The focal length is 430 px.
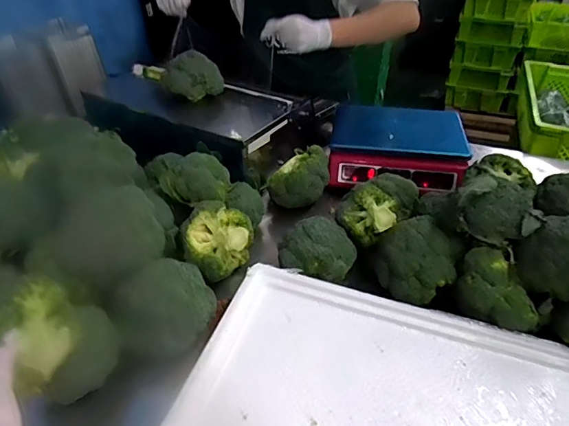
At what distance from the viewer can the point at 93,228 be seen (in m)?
0.590

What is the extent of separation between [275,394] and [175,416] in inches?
4.79

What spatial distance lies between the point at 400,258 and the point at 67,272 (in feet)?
1.622

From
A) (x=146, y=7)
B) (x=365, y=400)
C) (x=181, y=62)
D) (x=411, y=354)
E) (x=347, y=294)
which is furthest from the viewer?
(x=146, y=7)

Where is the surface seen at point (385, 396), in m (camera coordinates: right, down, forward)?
(0.127, 0.230, 0.541)

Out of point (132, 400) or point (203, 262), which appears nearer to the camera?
point (132, 400)

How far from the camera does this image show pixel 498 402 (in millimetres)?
542

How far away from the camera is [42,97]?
1.090 meters

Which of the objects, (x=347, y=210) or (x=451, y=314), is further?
(x=347, y=210)

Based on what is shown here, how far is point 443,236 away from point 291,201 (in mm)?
317

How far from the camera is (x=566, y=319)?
59.8 cm

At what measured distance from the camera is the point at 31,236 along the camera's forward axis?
2.056ft

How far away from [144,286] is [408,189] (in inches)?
19.10

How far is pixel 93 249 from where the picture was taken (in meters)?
0.586

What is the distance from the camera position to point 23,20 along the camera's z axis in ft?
4.151

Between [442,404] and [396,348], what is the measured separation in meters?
0.088

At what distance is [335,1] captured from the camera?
1071 millimetres

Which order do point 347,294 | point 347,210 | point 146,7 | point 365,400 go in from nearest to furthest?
point 365,400
point 347,294
point 347,210
point 146,7

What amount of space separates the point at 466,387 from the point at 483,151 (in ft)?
2.466

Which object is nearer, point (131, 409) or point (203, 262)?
point (131, 409)

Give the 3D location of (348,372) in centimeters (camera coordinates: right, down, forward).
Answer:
(8.3, 20.7, 56.2)

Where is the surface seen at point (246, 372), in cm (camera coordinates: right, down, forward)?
(-4.9, 20.5, 55.7)

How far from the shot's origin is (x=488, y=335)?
1.973ft
